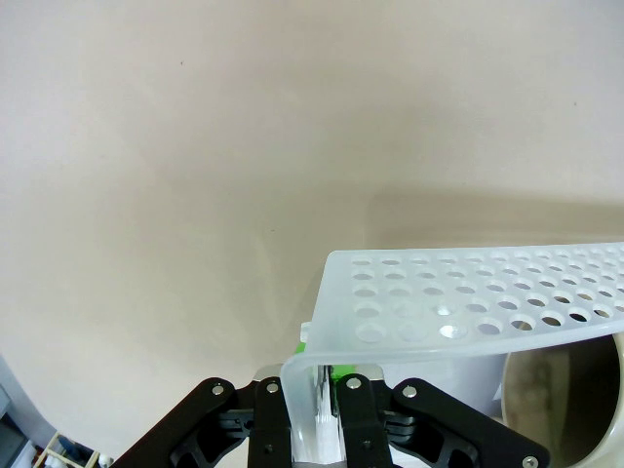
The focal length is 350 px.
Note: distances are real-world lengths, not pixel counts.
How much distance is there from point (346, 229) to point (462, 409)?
0.10 meters

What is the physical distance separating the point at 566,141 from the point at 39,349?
1.449 feet

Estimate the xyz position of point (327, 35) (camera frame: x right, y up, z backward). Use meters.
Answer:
(0.006, 0.083, -0.128)

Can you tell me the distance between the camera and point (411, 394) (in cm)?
9.1

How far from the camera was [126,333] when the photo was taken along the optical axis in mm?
224

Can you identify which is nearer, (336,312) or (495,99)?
(336,312)

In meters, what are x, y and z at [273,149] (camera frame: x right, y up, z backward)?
(-0.017, 0.040, -0.153)

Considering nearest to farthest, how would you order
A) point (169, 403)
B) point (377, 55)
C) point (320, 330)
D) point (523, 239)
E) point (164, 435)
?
1. point (164, 435)
2. point (320, 330)
3. point (377, 55)
4. point (523, 239)
5. point (169, 403)

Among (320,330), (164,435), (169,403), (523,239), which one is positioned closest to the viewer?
(164,435)

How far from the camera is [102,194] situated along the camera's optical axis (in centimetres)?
17.5

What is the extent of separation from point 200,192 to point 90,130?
75 millimetres

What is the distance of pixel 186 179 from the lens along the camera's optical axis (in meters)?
0.16

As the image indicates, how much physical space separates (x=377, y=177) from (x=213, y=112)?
8.0 cm

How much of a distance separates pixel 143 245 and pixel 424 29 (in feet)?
0.59

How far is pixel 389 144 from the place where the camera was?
0.479 feet

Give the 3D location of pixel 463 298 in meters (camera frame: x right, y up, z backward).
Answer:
(0.050, -0.020, -0.108)

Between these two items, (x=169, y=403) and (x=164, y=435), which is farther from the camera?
(x=169, y=403)

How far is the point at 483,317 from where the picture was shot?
3.83 inches

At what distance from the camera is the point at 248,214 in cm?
16.9

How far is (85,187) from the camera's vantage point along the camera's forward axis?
0.17 m

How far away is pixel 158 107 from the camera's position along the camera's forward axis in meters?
0.15

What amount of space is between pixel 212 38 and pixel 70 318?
0.762ft

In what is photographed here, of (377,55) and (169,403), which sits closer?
(377,55)
